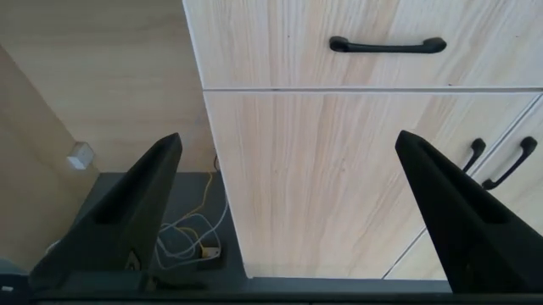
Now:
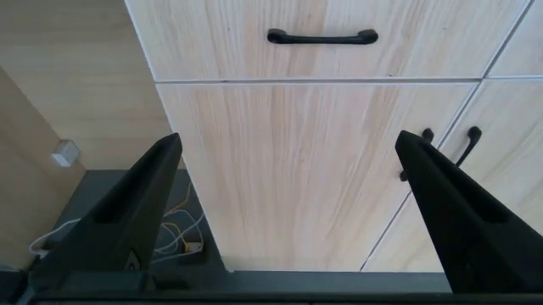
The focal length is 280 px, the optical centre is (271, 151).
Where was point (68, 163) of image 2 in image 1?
[83, 166]
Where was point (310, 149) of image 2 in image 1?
[352, 158]
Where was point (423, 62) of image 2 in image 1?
[487, 71]
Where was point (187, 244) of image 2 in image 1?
[204, 249]
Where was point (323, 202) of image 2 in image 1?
[355, 211]
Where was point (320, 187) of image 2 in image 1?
[354, 196]
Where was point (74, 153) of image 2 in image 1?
[89, 156]
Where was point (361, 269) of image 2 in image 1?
[385, 277]
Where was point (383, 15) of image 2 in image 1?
[454, 23]
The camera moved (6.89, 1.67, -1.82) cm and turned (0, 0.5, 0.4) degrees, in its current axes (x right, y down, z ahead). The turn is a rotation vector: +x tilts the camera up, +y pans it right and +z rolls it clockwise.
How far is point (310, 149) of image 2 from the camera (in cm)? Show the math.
Match in image 1: (352, 158)
Lens distortion: small
Without the rotation = (352, 158) rotated by (0, -0.5, -0.4) degrees = (349, 157)
Parallax in x = 349 - 310 = 39 px
Pixels from centre = 349 - 271 = 78 px
Depth = (focal length * move right - pixels from centre * move ahead) / parallax = (280 * 6.89 - 78 * (-1.82)) / 39 = (1929.2 - (-141.96)) / 39 = 2071.16 / 39 = 53.1 cm
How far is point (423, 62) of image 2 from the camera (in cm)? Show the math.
Match in image 1: (487, 71)
Lens distortion: small
Without the rotation = (487, 71) rotated by (0, -0.5, -0.4) degrees = (483, 70)
Parallax in x = 483 - 423 = 60 px
Pixels from centre = 483 - 271 = 212 px
Depth = (focal length * move right - pixels from centre * move ahead) / parallax = (280 * 6.89 - 212 * (-1.82)) / 60 = (1929.2 - (-385.84)) / 60 = 2315.04 / 60 = 38.6 cm
